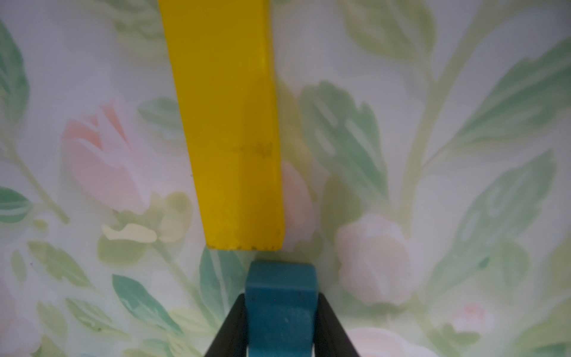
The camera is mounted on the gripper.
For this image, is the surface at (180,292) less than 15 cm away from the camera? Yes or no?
Yes
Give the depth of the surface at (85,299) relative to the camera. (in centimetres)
About 11.6 cm from the camera.
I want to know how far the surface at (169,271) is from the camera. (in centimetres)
The camera is 10.2 cm from the surface at (169,271).
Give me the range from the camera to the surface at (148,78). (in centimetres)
About 7.4 cm from the camera.
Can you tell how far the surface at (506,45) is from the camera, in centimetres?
Roughly 6.0 cm from the viewpoint.
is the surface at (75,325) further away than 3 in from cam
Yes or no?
Yes
